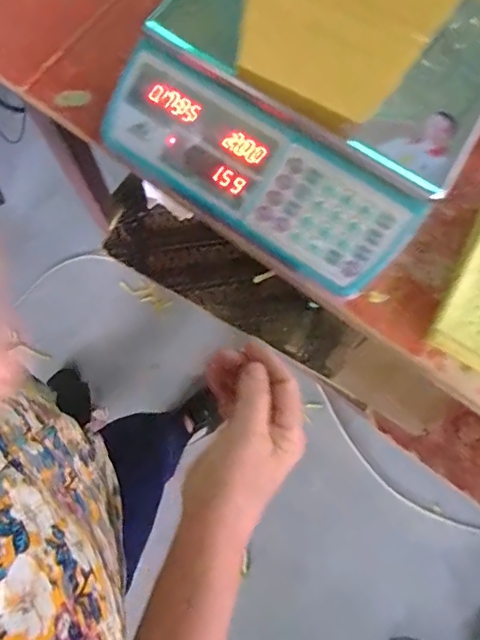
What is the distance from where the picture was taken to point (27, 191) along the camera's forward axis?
1221 millimetres

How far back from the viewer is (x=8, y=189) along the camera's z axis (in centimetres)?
121.8

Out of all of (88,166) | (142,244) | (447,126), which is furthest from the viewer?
(88,166)

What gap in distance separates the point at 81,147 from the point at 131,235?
38.7 cm

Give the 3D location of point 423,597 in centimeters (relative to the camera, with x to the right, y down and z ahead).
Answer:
(40.9, 60.0, 133.2)

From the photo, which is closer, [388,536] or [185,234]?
[185,234]

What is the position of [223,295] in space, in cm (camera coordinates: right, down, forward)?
(-4.2, -7.0, 100.9)

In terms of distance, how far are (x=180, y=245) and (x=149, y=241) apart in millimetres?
68

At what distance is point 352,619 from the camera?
135.3cm

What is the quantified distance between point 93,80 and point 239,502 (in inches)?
16.64

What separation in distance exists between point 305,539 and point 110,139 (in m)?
1.233

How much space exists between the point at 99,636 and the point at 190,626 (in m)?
0.119

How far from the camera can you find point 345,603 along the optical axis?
53.61 inches

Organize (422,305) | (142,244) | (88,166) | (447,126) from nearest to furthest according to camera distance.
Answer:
(447,126) < (422,305) < (142,244) < (88,166)

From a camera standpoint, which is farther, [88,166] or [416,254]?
[88,166]

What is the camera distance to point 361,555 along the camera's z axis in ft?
4.511

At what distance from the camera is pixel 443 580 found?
133.0cm

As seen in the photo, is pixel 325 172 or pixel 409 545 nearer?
pixel 325 172

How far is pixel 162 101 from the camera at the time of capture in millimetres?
411

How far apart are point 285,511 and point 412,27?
130.7 centimetres

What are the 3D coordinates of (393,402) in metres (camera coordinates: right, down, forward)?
(0.277, 0.128, 0.978)

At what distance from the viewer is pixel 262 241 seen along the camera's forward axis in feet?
1.471

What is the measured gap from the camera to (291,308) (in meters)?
1.008
